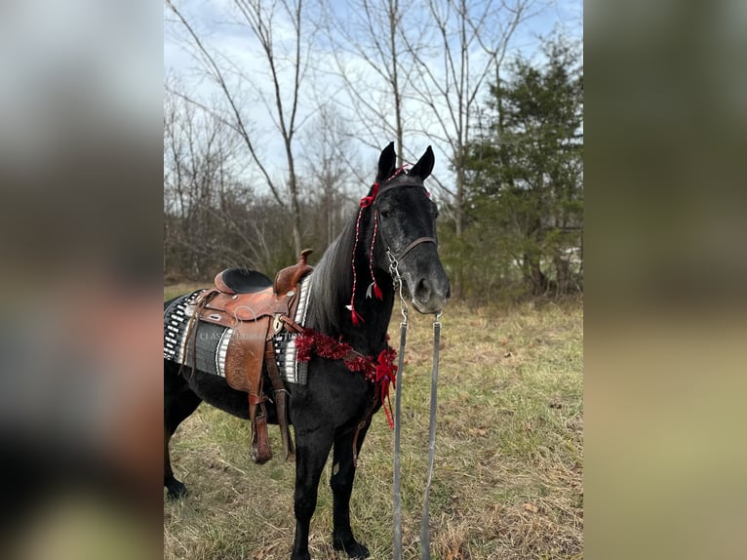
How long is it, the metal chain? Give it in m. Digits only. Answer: 0.30
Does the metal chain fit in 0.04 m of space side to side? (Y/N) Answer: Y
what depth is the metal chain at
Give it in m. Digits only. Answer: 1.86
